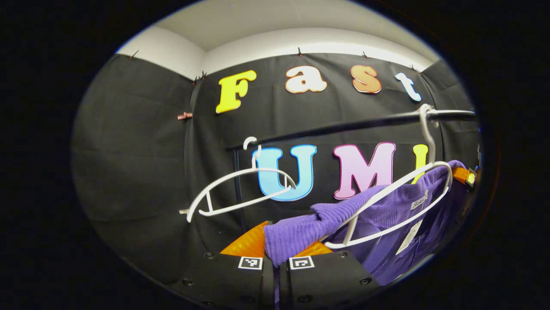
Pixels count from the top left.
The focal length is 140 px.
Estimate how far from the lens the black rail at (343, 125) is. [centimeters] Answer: 18.3
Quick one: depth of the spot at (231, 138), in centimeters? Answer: 76.2
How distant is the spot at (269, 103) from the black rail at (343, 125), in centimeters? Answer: 61.1
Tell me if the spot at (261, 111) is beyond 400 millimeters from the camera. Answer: Yes.
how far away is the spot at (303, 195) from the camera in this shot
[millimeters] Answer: 636
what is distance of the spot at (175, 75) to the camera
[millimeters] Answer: 712
